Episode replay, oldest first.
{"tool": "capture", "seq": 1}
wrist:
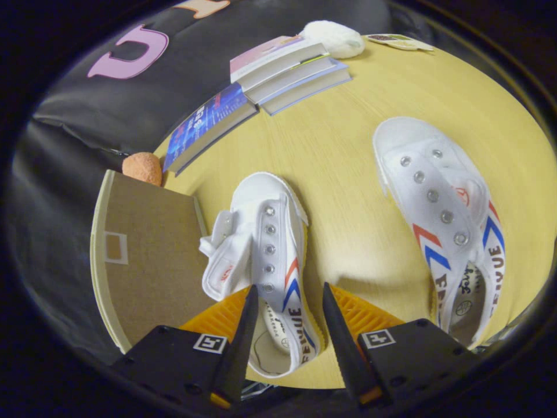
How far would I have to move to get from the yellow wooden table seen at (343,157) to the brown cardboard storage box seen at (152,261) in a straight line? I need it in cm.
roughly 26.0 cm
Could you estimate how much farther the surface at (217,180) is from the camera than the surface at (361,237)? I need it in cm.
roughly 13.5 cm
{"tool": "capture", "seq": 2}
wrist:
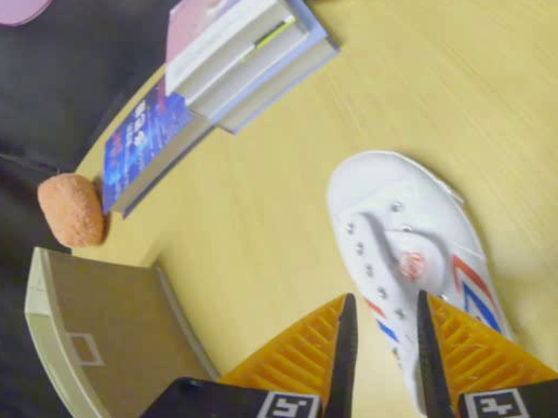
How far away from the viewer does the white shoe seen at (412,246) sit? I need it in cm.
roughly 21.4 cm
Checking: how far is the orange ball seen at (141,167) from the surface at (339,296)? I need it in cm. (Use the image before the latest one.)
roughly 51.2 cm
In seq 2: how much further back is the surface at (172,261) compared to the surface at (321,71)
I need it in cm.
roughly 9.5 cm
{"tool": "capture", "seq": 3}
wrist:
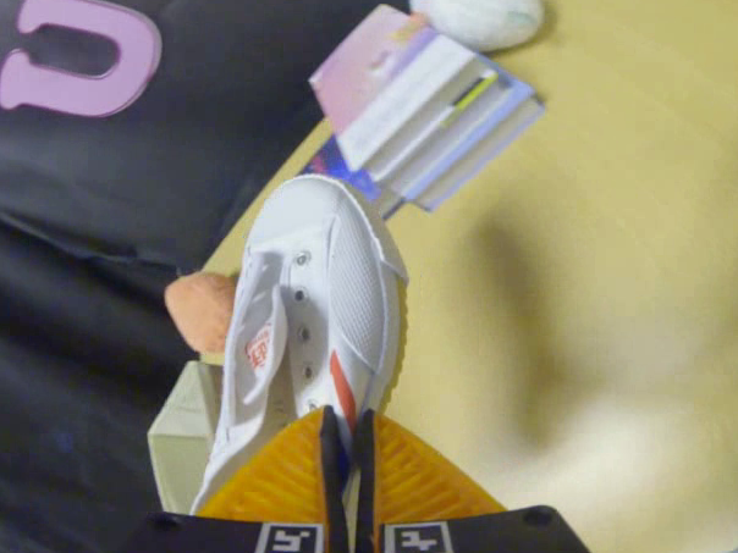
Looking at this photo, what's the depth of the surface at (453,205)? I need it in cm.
roughly 37.1 cm
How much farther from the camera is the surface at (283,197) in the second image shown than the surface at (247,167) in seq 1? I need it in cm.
6.2 cm
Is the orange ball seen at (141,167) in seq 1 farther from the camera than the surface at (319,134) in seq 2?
yes
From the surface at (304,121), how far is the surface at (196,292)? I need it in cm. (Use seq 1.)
roughly 30.2 cm
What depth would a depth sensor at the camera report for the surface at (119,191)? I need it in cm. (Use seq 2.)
roughly 50.2 cm
